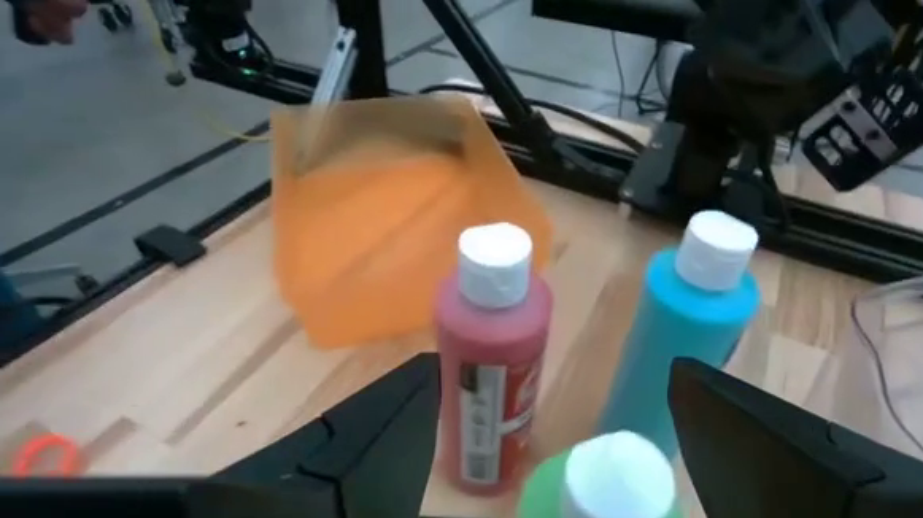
If this scene were split into depth-ordered layers for compositing, would the layer for the white cap at 620,474 sit below the layer for the blue bottle at 701,291?
=> no
To shove the blue bottle at 701,291 toward the middle of the image, which side of it do you press on, right or left?
=> right
Which side of the image centre is crowded by the blue bottle at 701,291, left or right?
=> right
